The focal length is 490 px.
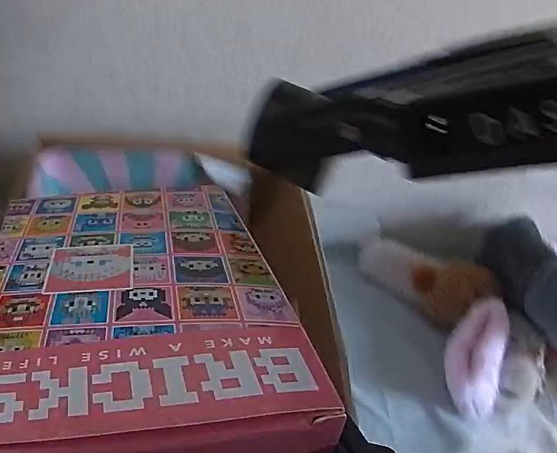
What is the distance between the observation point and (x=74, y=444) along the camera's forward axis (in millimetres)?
73

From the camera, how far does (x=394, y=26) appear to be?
295mm

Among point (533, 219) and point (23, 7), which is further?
point (533, 219)

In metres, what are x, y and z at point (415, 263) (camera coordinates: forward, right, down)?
(0.406, 0.119, 0.028)

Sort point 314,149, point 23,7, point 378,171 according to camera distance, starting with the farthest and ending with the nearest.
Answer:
point 378,171
point 23,7
point 314,149

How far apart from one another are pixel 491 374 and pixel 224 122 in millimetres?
268

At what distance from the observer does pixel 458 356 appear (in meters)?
0.351

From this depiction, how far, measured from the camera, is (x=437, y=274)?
1.314 feet

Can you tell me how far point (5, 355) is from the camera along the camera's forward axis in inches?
3.48

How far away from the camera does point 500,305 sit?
1.162 ft

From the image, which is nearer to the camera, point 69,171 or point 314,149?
point 314,149

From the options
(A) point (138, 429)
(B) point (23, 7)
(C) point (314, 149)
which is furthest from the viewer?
(B) point (23, 7)

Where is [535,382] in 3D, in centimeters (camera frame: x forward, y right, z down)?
(35.1, 22.2, 11.4)

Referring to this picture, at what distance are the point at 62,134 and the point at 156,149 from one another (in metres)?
0.069

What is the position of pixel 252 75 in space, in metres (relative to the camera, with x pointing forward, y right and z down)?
(0.306, -0.013, -0.098)

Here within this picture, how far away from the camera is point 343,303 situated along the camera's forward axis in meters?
0.370

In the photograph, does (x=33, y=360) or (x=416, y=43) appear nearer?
(x=33, y=360)

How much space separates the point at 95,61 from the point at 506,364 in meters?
0.375

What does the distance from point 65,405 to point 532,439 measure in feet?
1.190

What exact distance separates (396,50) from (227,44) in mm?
111

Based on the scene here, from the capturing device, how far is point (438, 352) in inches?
14.20

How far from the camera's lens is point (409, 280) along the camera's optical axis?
39.7 cm

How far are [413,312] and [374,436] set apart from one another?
0.124 m
